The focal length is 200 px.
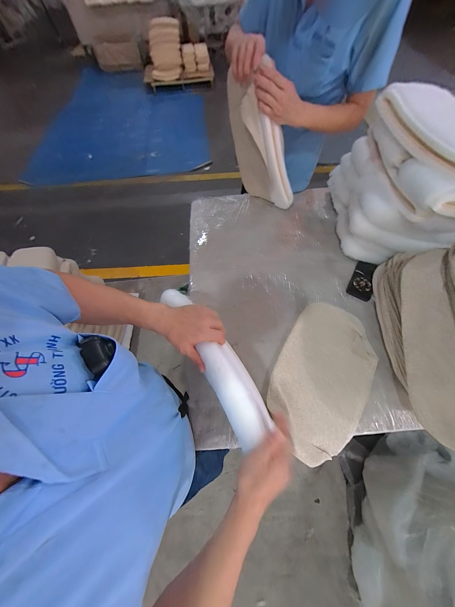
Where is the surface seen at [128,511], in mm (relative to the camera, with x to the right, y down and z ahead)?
(-100, 211, 199)

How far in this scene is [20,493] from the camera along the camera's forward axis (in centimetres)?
13.9

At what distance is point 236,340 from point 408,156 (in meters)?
0.719

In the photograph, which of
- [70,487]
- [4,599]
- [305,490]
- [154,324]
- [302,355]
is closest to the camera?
[4,599]

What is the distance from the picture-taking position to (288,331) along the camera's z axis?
64.5 cm

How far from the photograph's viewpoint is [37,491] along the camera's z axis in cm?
14.6

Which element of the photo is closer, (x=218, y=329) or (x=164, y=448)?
(x=164, y=448)

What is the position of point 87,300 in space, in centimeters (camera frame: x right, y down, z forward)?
(-26.5, -0.6, 37.3)

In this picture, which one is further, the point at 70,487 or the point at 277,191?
the point at 277,191

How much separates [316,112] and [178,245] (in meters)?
1.693

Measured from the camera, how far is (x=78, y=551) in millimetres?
152

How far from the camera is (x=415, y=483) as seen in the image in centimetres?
80.6

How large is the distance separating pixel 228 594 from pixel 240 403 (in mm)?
225

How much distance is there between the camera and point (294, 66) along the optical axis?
59.2cm

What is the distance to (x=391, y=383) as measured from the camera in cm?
56.1

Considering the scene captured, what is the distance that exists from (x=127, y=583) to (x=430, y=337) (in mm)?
682

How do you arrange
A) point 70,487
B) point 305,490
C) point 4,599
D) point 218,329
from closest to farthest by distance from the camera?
point 4,599, point 70,487, point 218,329, point 305,490

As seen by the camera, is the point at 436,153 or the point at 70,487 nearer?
the point at 70,487

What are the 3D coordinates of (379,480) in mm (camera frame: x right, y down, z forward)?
(686, 799, 886)

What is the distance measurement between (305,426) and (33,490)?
1.871 ft

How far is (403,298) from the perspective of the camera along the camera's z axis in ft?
1.720

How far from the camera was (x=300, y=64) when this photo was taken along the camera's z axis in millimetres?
584

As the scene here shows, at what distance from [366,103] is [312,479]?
1667mm
